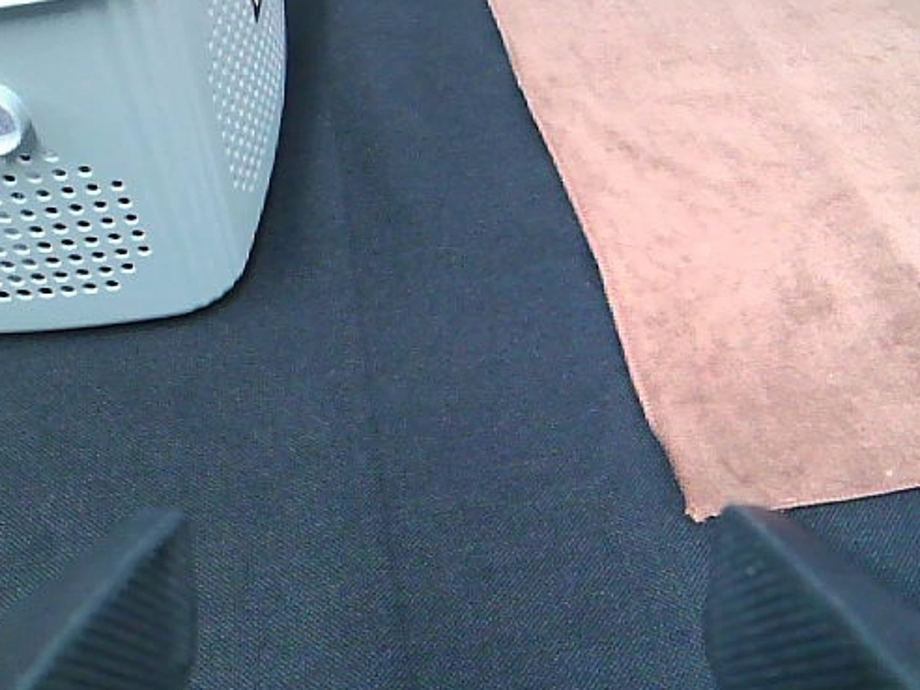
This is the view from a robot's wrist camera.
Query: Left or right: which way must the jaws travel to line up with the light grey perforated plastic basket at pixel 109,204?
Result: My answer: left.
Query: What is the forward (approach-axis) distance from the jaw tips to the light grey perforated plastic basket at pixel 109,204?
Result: The light grey perforated plastic basket at pixel 109,204 is 28.7 cm ahead.
